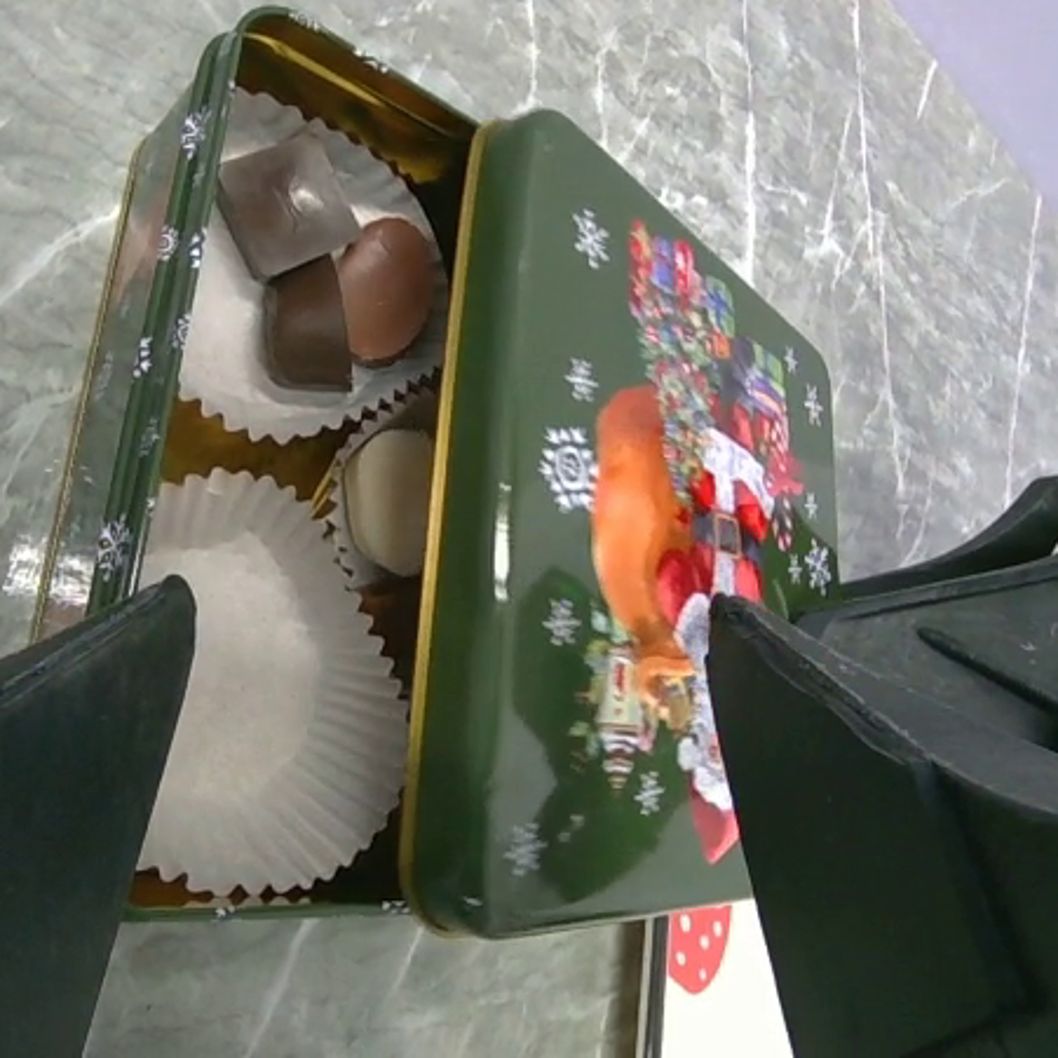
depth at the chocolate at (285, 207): 20.5 cm
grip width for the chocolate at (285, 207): 2.7 cm
